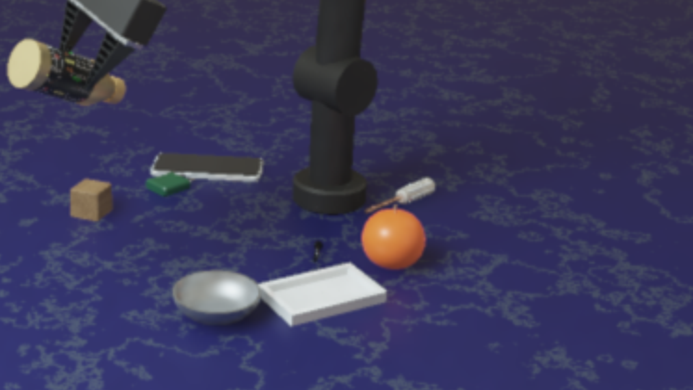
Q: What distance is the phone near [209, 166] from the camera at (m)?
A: about 1.61 m
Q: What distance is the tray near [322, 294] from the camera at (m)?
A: about 1.29 m
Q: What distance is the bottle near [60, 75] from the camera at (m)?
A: about 1.14 m
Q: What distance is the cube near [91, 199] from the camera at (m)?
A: about 1.42 m
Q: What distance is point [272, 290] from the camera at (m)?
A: about 1.28 m
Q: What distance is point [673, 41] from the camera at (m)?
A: about 2.42 m
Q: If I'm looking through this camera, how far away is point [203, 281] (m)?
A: about 1.26 m
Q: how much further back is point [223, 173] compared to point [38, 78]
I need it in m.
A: about 0.47 m
